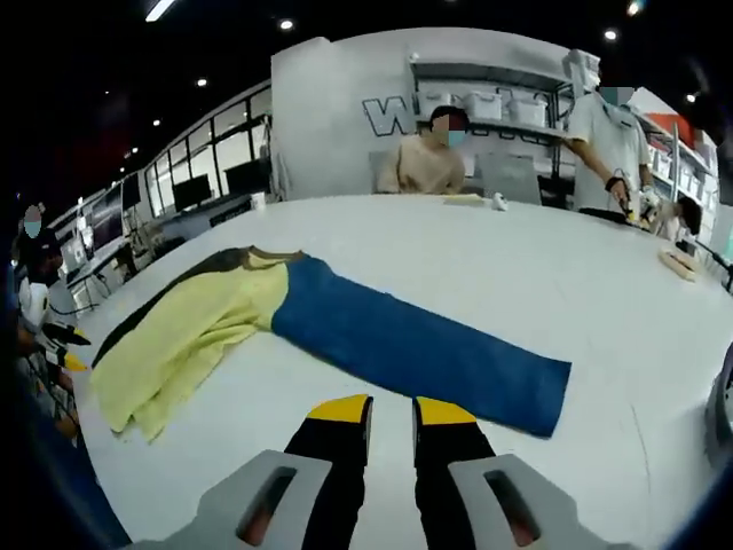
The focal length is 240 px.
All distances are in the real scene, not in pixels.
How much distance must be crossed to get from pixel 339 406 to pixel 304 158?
2882 mm

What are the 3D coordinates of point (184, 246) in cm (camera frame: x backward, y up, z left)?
(-56.9, 12.6, 61.3)

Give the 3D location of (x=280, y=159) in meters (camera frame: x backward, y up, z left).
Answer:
(-2.388, 1.494, 1.182)

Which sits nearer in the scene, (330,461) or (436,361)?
(330,461)

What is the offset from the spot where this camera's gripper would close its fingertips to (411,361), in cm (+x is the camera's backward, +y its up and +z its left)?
(-8.1, -1.1, -1.6)

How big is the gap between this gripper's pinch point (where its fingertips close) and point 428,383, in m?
0.07

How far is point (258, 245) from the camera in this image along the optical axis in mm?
488

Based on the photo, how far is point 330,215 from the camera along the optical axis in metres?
0.66

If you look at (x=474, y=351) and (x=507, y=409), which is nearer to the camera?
(x=507, y=409)

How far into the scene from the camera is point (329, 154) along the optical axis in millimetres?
2385

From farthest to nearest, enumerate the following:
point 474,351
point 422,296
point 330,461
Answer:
point 422,296, point 474,351, point 330,461

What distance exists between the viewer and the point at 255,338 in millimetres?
239

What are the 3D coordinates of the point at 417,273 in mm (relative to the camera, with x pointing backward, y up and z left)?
(-349, 20, -53)

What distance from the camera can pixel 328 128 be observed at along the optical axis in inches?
87.73

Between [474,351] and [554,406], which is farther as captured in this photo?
[474,351]

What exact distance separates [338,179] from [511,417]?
279.0cm

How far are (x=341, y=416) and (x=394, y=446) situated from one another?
0.08 meters

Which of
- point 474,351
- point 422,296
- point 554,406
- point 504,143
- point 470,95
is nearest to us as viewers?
point 554,406

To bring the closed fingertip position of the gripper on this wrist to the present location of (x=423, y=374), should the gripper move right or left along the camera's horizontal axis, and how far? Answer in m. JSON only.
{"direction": "right", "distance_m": 0.025}

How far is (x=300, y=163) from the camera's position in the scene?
2411 millimetres

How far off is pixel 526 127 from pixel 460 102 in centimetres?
60.8

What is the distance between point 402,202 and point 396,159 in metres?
0.66

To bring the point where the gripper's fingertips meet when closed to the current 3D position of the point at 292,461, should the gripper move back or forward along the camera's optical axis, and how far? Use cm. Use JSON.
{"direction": "back", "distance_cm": 7.2}

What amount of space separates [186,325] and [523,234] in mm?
679

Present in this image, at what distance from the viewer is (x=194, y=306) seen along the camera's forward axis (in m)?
0.29

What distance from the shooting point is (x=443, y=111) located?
3.432ft

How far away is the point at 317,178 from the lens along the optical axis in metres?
2.52
